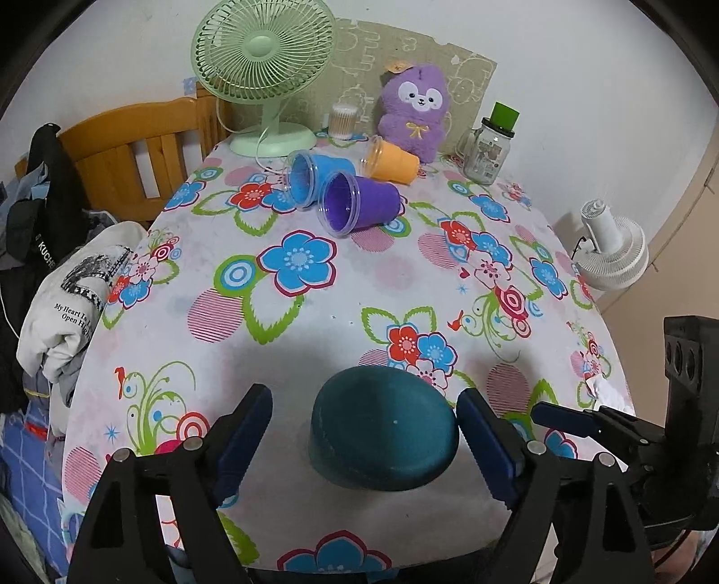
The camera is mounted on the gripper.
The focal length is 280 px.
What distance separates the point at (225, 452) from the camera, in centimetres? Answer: It's 7.0 cm away.
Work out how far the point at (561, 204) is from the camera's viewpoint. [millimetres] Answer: 683 mm.
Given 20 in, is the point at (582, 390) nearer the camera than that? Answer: yes
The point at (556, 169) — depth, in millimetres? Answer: About 584 mm.
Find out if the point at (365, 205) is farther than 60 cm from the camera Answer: no
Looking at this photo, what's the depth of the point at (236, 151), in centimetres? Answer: The depth is 41.4 cm.
